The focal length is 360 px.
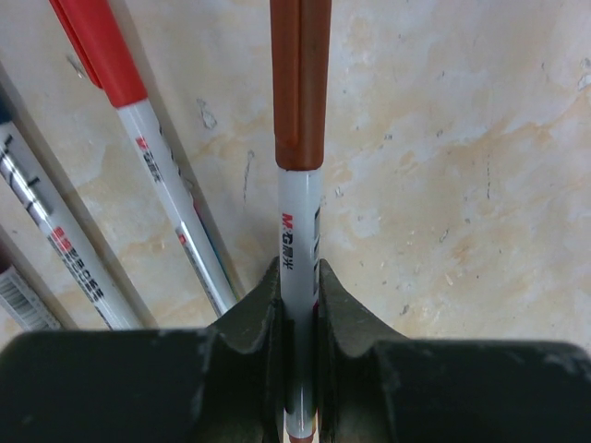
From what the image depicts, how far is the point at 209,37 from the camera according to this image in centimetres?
11.0

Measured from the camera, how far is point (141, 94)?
0.348 feet

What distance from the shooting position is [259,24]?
11.2 centimetres

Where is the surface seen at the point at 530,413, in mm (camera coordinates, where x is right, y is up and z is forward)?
(19, -16, 30)

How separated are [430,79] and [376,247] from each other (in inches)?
2.80

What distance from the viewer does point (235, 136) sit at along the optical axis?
125mm

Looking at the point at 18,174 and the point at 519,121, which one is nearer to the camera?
the point at 18,174

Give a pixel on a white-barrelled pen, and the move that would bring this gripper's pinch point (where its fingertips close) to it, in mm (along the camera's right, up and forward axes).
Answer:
(299,218), offset (-1, 20, -68)

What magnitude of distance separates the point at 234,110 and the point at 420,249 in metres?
0.103

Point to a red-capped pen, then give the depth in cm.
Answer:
[152, 157], 11.2 cm

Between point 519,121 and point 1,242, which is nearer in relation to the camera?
point 1,242

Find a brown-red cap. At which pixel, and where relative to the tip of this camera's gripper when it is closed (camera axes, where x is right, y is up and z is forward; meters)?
[299, 83], offset (-0.001, 0.045, -0.082)

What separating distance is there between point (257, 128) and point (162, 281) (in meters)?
0.071

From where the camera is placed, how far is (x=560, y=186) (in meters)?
0.170

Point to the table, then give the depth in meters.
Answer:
(443,185), 0.154 meters

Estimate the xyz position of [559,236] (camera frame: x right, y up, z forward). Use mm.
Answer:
(134, -8, 184)

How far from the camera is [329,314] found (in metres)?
0.089

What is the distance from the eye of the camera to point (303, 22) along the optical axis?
6.2cm

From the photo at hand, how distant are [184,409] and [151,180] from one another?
0.098m

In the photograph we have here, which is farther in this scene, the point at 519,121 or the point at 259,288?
the point at 519,121

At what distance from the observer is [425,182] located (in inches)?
5.95
